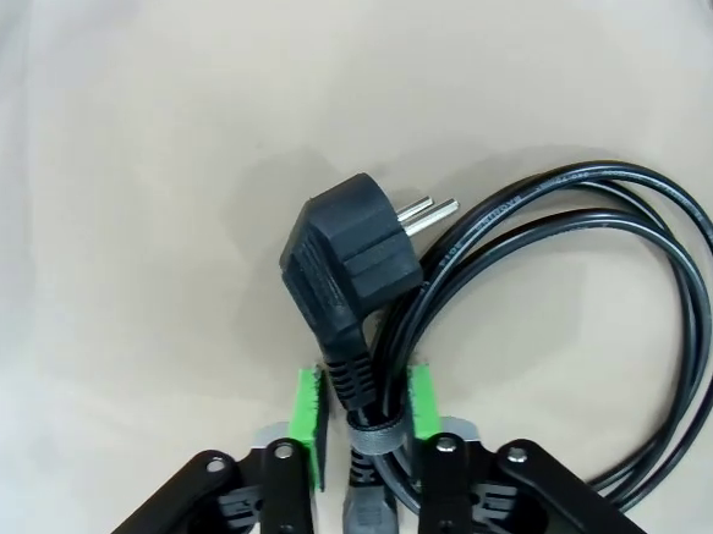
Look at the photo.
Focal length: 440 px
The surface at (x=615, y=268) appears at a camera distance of 5.8 in.
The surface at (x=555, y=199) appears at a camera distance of 5.5 in.
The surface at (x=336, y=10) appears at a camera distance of 5.1 in.
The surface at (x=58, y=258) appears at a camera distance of 5.8 in.
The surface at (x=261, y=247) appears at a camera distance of 5.7 in.
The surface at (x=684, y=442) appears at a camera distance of 6.1 in.
